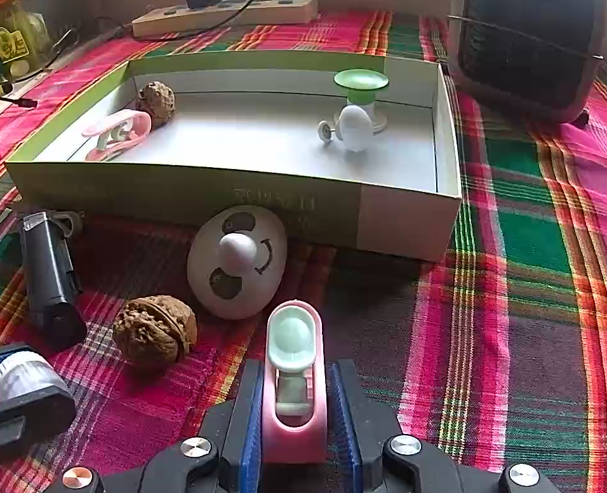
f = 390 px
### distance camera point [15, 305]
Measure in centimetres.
15.5 cm

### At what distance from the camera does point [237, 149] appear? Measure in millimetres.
226 mm

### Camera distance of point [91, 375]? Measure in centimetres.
13.0 cm

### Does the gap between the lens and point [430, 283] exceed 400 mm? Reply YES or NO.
NO

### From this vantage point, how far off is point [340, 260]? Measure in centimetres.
16.5 cm

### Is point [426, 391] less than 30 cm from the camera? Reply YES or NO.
YES

